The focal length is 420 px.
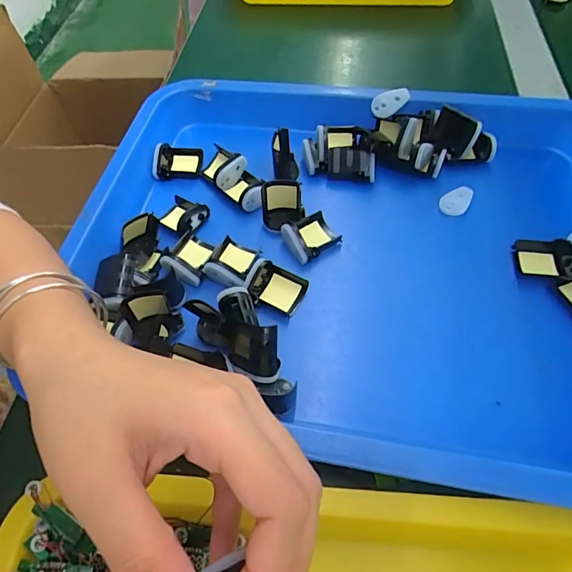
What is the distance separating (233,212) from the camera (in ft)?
1.200

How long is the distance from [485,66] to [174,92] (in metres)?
0.411

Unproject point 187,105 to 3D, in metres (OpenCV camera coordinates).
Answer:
(-0.102, -0.187, 0.424)

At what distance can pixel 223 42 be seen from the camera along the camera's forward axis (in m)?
0.631

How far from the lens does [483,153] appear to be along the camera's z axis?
385mm

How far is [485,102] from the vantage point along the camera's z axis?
0.380m

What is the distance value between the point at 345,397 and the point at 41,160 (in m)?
0.624

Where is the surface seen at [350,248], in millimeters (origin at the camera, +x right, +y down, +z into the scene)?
(53, -31, 347)

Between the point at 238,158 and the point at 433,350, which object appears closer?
the point at 433,350

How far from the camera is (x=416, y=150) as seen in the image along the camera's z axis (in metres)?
0.364

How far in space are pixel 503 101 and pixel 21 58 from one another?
1.104m

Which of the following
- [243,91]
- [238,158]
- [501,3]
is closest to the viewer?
[238,158]

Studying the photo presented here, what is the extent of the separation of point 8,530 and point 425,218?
350 millimetres

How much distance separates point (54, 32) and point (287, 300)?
2.465m

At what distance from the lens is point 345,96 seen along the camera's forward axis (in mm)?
398

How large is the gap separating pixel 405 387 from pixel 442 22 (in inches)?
20.60

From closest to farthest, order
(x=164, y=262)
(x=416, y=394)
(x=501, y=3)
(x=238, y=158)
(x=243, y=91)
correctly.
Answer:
(x=416, y=394)
(x=164, y=262)
(x=238, y=158)
(x=243, y=91)
(x=501, y=3)

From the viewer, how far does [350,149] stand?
38.3 cm

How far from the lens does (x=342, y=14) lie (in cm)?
57.8

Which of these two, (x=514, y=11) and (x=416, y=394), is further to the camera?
(x=514, y=11)

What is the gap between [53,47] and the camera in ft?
6.562

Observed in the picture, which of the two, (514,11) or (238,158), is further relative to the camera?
(514,11)

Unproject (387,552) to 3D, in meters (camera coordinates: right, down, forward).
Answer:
(0.056, 0.147, 0.235)
